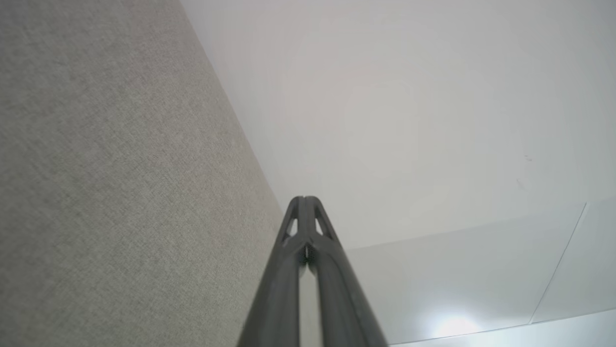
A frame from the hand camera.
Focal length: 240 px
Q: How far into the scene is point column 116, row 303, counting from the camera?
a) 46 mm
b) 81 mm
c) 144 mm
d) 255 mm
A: c
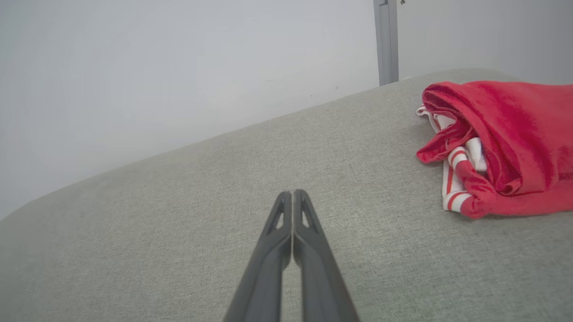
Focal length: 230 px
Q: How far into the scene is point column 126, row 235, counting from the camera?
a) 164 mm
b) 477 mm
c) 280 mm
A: c
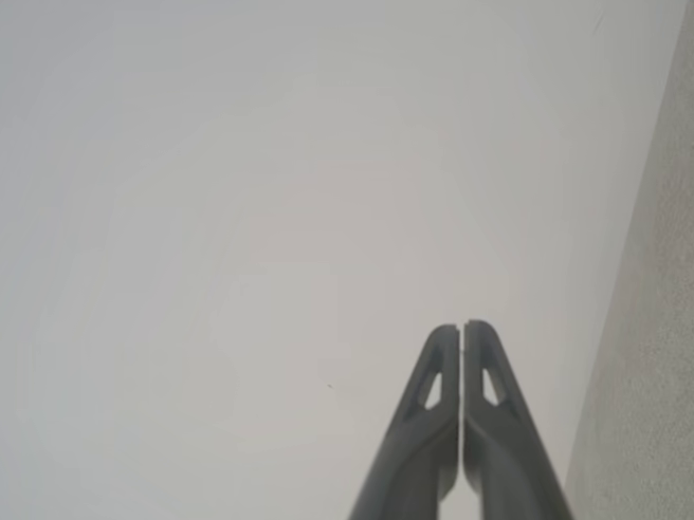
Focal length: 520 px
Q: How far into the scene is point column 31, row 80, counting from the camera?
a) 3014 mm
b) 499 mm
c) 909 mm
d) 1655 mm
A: b
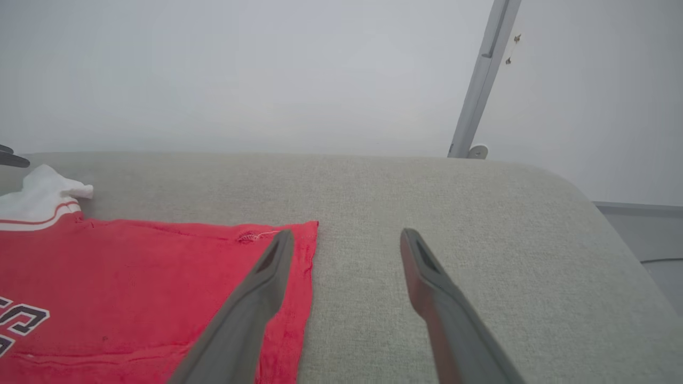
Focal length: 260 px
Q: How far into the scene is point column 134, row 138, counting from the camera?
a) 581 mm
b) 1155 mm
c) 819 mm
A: a
